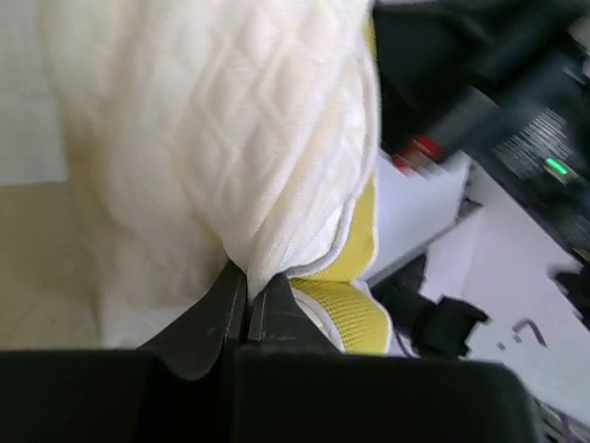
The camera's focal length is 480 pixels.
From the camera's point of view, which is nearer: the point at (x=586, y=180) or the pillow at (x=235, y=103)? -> the pillow at (x=235, y=103)
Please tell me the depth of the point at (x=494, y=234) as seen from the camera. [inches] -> 33.5in
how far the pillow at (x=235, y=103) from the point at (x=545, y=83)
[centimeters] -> 13.6cm
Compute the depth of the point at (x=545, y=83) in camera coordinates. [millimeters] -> 197mm
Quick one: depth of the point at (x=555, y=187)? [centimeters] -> 23.0cm
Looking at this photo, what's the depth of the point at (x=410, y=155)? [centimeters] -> 22.2cm
